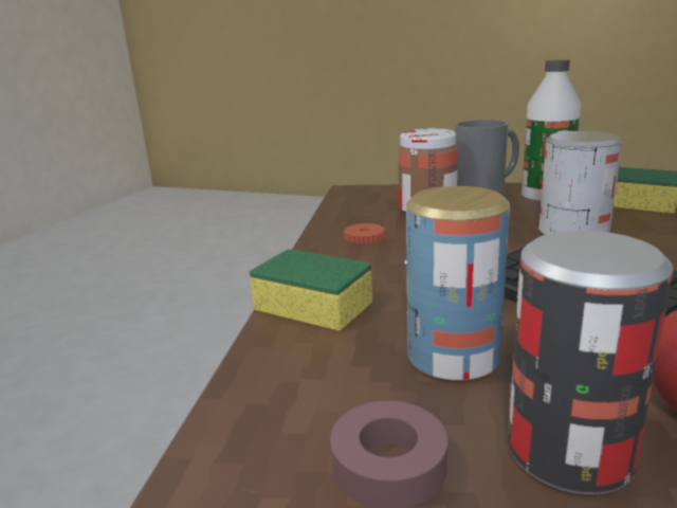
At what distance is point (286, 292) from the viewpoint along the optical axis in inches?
18.22

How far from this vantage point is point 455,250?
0.337 meters

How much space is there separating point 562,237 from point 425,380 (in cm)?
14.8

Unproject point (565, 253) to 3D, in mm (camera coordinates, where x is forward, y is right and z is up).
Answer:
(262, 108, 0)

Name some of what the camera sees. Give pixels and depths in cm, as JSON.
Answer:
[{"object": "sponge", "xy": [312, 288], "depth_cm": 44.6}, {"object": "jar", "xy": [425, 162], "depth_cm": 67.9}, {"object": "gear", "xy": [364, 233], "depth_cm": 64.3}]

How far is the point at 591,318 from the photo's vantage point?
0.242 m

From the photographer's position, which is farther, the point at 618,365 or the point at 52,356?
the point at 52,356

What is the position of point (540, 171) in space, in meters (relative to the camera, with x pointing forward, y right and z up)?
(0.739, 0.270, 0.110)

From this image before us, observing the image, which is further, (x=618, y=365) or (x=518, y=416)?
(x=518, y=416)

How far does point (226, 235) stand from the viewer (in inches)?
112.94

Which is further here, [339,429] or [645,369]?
[339,429]

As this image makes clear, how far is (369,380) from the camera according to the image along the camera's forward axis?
1.259ft

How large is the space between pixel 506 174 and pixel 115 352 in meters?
1.489

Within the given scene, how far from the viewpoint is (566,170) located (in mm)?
573

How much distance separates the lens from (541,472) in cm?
28.4

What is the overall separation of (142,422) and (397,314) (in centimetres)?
122.8

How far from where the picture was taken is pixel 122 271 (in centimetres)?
248.7

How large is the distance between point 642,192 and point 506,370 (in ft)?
1.380
